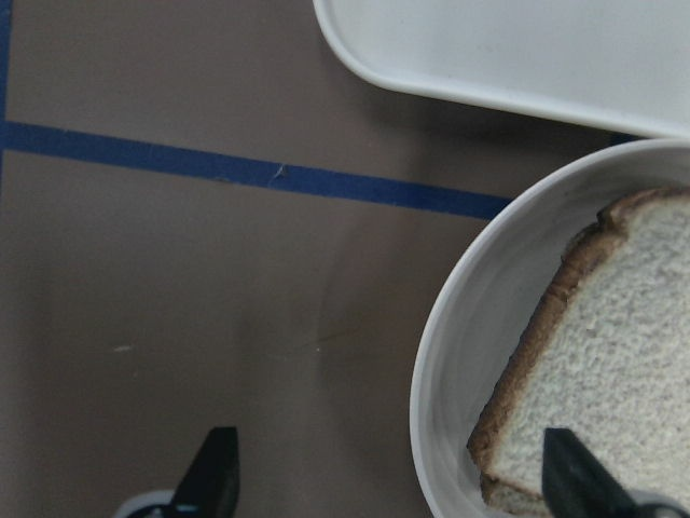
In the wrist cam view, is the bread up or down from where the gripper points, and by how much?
Up: 1.3 centimetres.
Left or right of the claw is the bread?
Right.
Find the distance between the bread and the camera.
19.1 centimetres.
